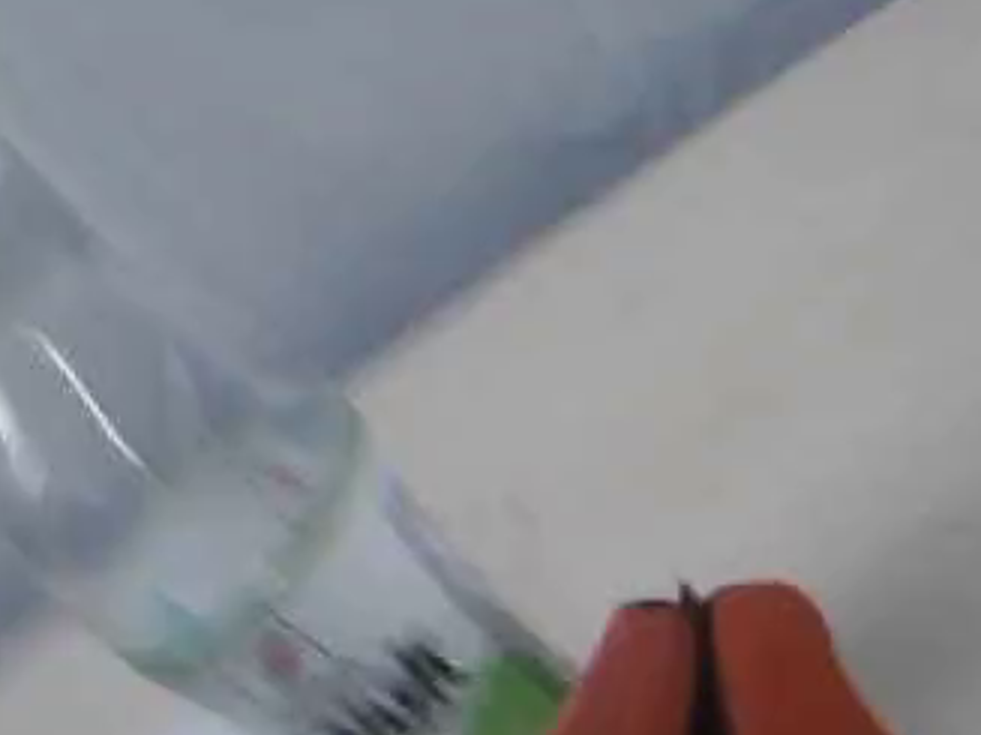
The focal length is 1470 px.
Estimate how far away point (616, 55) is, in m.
0.76
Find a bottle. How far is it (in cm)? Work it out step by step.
Position in the image: (217, 517)
Endpoints: (90, 626), (273, 388)
Size in the image = sqrt((273 - 90)**2 + (626 - 388)**2) = 300 px
True size ~ 6.0 cm
Depth = focal length * true size / size in the image = 1470 * 6.0 / 300 = 29.4 cm
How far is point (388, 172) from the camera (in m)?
0.76
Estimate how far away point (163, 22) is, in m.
0.69
